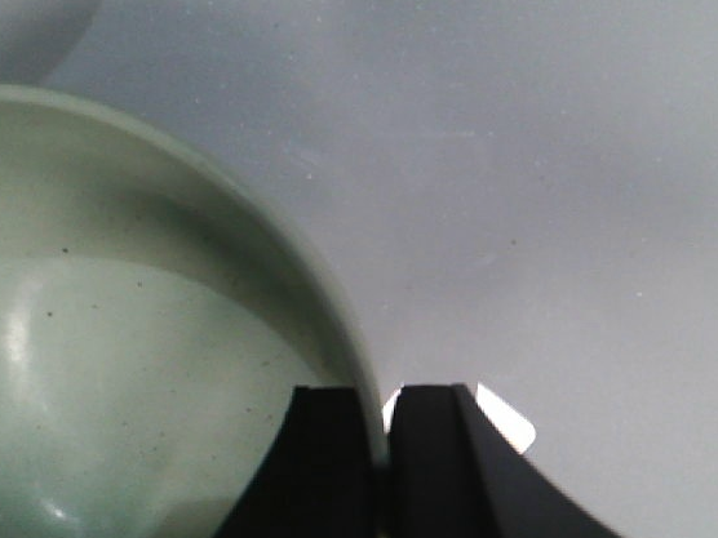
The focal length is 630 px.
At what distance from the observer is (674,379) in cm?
16.6

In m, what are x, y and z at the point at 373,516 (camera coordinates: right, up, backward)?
(0.002, -0.033, -0.085)

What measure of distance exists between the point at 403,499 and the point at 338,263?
0.289ft

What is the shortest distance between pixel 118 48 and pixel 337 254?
0.249 feet

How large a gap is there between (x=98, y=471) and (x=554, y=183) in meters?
0.129

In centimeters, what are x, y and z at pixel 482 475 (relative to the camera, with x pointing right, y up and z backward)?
(1.6, -2.7, -8.4)

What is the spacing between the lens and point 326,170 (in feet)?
0.532

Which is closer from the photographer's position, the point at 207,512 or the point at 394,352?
the point at 207,512

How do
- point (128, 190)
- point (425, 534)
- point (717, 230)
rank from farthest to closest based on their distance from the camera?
point (717, 230)
point (128, 190)
point (425, 534)

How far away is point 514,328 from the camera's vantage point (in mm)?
167

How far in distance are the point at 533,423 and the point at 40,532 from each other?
0.399ft

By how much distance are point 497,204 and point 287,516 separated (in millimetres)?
106

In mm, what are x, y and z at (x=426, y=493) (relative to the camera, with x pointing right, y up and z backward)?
(9, -30, -85)

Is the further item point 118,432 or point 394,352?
point 394,352

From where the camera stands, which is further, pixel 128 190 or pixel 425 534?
pixel 128 190

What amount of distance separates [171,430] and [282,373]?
0.094ft

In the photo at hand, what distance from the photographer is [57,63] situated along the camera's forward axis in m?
0.165

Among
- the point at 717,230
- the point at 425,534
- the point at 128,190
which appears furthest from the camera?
the point at 717,230

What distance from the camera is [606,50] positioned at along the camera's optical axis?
15.4 cm

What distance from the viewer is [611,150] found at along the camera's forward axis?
15.8 cm

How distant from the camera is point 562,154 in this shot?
0.159 m

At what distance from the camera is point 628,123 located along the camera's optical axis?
157 millimetres

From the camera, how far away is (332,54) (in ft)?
0.520
